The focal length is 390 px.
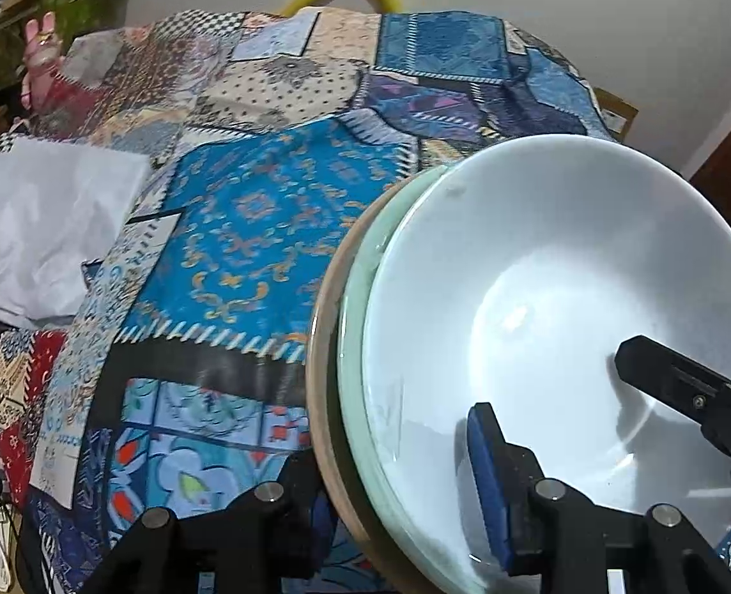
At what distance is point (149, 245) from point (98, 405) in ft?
0.521

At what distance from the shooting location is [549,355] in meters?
0.134

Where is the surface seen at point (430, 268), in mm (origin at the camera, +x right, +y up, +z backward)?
(19, 8, -112)

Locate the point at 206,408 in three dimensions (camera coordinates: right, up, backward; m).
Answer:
(-0.096, -0.064, -0.213)

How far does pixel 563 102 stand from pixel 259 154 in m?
0.585

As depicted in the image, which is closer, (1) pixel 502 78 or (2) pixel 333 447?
(2) pixel 333 447

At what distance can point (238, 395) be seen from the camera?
0.223 metres

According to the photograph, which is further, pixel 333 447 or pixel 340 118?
pixel 340 118

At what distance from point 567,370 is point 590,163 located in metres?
0.078

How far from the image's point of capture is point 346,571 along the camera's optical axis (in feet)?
0.573

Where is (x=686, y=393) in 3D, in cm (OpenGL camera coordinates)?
(11.0, -3.3, -9.9)

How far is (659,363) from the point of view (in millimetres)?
111

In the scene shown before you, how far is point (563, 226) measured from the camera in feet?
0.443

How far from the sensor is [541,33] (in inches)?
50.12

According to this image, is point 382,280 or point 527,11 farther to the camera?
point 527,11

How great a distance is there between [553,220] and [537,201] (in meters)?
0.012

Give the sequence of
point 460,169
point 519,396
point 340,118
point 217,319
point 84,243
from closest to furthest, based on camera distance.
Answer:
1. point 460,169
2. point 519,396
3. point 217,319
4. point 340,118
5. point 84,243

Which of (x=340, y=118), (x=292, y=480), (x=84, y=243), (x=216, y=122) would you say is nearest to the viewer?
(x=292, y=480)

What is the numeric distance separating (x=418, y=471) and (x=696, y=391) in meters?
0.099

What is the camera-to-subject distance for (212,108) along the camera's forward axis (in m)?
0.480

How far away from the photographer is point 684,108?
1.436 m

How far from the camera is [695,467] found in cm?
9.4

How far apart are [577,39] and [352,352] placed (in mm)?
1883
